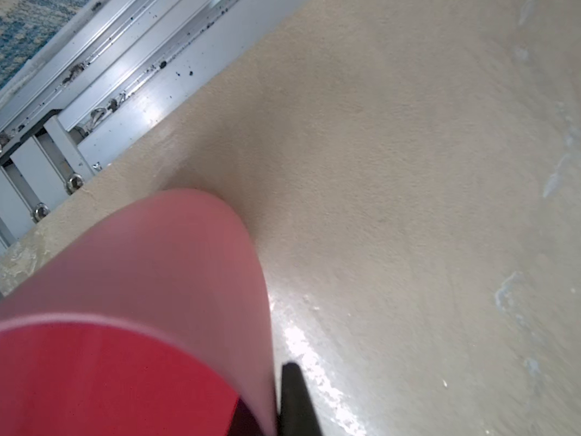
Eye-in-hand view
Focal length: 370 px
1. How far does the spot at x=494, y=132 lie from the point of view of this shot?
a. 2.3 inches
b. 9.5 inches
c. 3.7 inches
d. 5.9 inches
d
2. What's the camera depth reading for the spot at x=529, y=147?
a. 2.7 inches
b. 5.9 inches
b
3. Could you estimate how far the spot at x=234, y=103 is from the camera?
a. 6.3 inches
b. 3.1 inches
a
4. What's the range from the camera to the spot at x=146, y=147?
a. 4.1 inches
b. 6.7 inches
b
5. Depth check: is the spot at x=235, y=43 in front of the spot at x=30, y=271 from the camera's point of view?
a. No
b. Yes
b
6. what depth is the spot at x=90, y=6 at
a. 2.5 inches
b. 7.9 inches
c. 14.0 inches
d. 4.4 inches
b
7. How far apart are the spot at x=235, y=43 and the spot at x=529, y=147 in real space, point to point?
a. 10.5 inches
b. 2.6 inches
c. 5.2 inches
c
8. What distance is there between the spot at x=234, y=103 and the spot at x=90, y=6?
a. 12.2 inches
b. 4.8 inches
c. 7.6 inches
b
